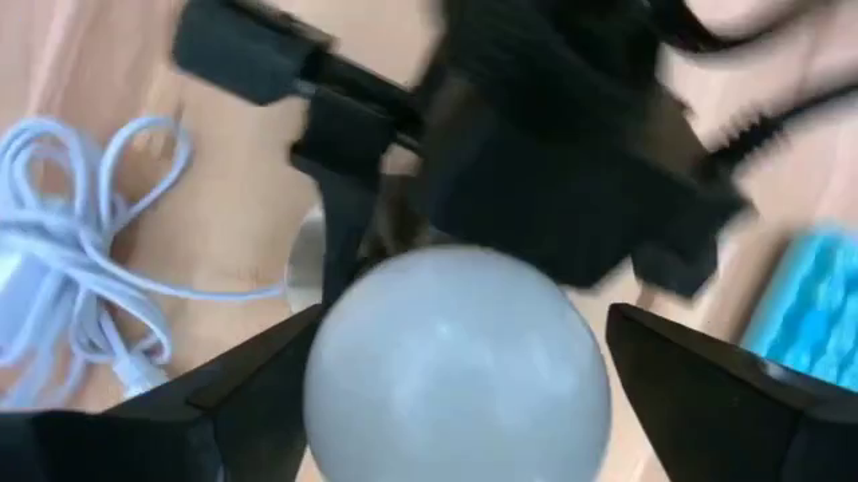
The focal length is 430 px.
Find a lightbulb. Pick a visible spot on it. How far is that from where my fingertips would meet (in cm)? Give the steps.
Where the fingertips would meet: at (474, 317), depth: about 10.9 cm
Lightbulb: at (456, 362), depth: about 7.1 cm
Forward = object depth - fingertip depth = 7.1 - 10.9 = -3.8 cm
Right of the fingertips: about -0.7 cm
Down from the fingertips: about 0.1 cm
Straight-line distance = sqrt(forward^2 + right^2 + down^2) = sqrt((-3.8)^2 + (-0.7)^2 + 0.1^2) = 3.9 cm
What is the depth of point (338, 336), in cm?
7.8
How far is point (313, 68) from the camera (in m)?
0.113
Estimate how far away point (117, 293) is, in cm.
17.4
